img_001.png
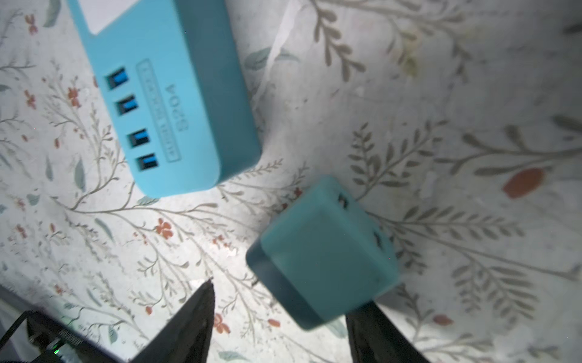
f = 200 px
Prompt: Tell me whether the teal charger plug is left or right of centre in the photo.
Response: left

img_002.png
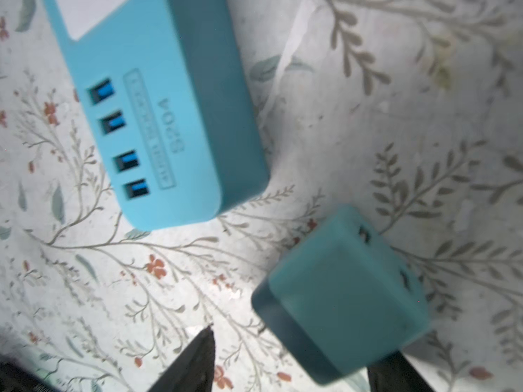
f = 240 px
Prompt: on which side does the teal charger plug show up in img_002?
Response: left

